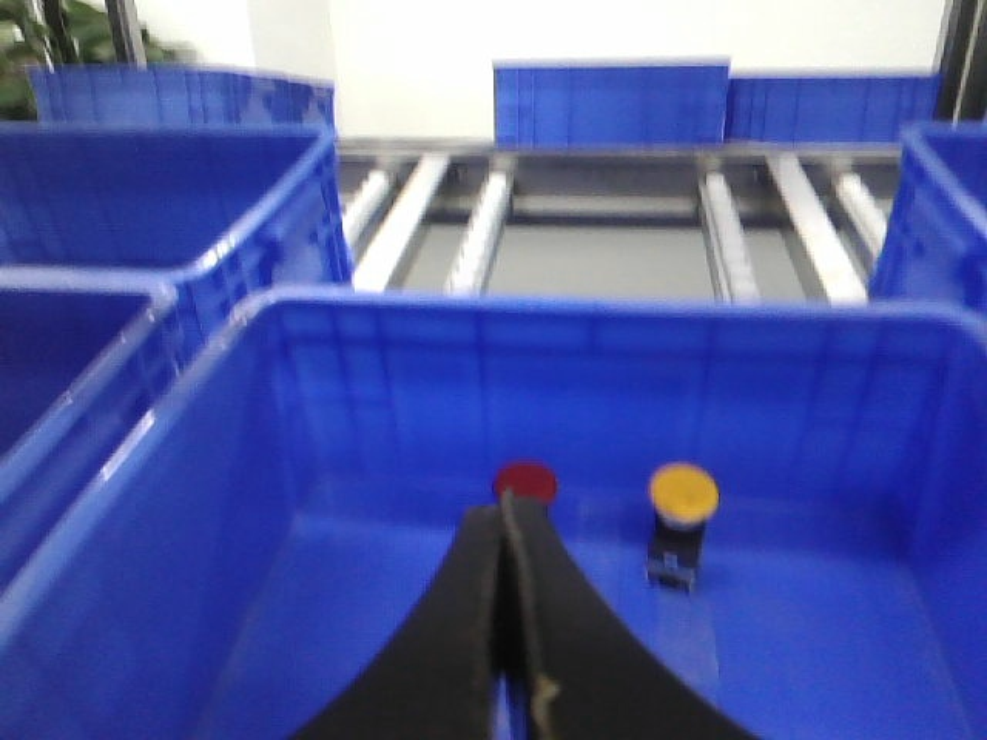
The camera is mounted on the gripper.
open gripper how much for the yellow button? 3.7 cm
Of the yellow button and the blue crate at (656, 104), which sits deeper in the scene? the blue crate
